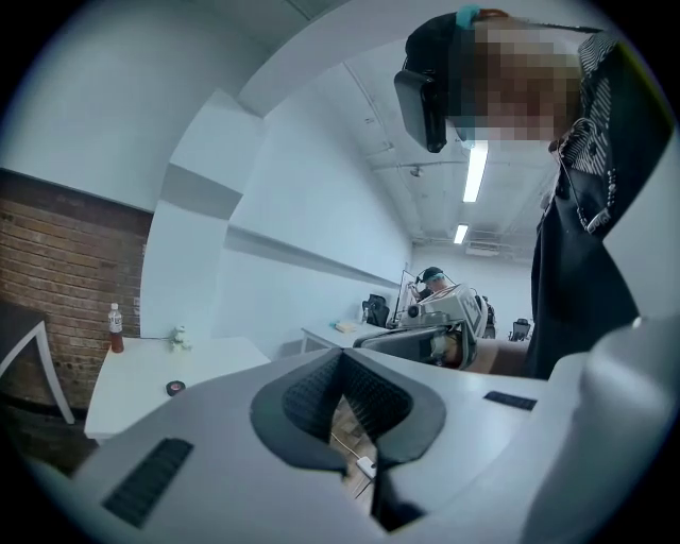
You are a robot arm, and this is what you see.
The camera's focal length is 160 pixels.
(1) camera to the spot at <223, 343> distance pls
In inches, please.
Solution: 28.4 in
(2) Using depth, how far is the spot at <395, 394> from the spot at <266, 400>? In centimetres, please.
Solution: 5.5 cm
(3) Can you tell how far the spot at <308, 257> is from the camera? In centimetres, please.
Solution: 134.5 cm
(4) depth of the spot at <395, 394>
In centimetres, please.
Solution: 5.9 cm
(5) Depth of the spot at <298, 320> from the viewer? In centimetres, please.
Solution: 129.3 cm
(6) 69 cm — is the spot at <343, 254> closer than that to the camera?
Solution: no
